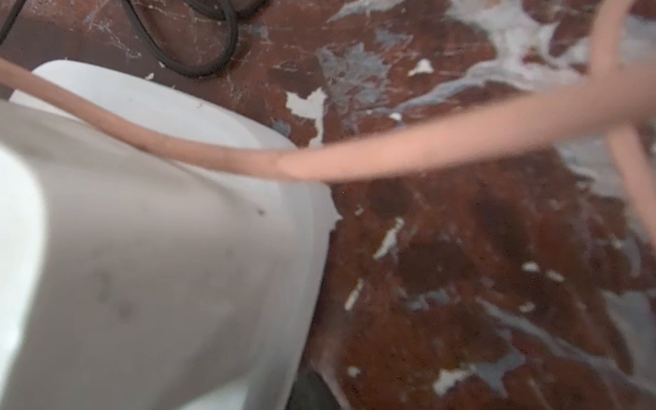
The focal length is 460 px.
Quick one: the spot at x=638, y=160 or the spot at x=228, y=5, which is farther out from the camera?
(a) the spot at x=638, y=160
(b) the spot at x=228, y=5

b

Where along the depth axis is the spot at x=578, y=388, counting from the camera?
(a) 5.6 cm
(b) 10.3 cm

b

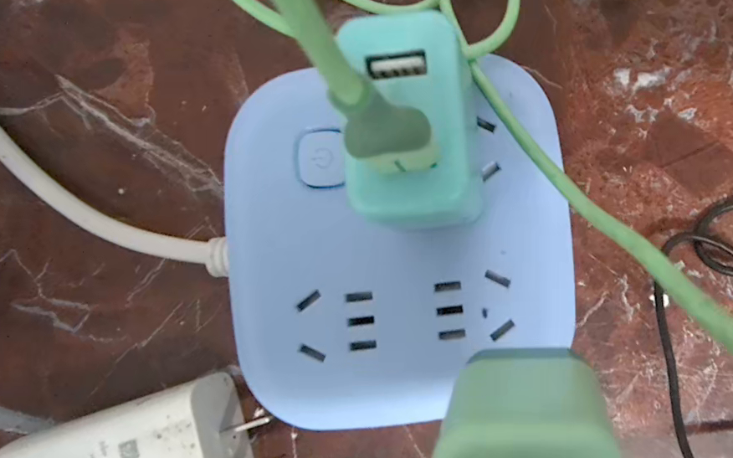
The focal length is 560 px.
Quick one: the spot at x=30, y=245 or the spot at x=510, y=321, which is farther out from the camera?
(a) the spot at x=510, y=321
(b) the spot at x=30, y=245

b

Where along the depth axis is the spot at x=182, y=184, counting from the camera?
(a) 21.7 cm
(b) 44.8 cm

a

